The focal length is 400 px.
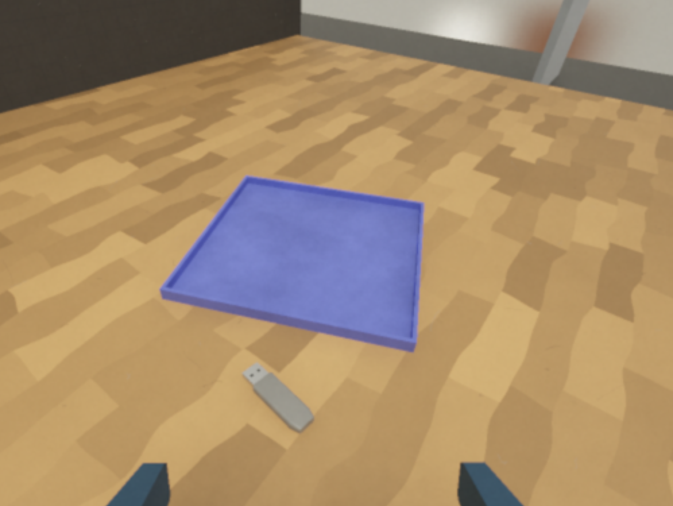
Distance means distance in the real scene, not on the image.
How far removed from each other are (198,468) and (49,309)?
0.168m

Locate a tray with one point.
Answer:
[309, 262]

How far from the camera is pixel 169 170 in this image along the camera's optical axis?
433 millimetres

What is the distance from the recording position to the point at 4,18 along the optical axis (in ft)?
1.618

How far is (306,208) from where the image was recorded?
38.8 centimetres

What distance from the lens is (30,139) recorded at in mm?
468

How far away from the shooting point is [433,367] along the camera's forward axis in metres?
0.259

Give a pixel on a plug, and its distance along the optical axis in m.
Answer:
(279, 398), 0.223 m

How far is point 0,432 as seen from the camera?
0.198m

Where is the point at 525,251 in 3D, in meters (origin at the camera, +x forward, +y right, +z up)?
(0.366, 0.165, 0.000)

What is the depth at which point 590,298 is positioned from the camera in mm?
324

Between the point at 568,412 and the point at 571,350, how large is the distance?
0.052 meters

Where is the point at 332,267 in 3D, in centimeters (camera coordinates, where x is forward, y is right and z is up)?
(32.3, -0.4, -1.3)

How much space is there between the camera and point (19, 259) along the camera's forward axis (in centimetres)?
30.4

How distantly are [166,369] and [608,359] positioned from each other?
0.291 m

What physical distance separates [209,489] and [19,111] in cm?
60.2
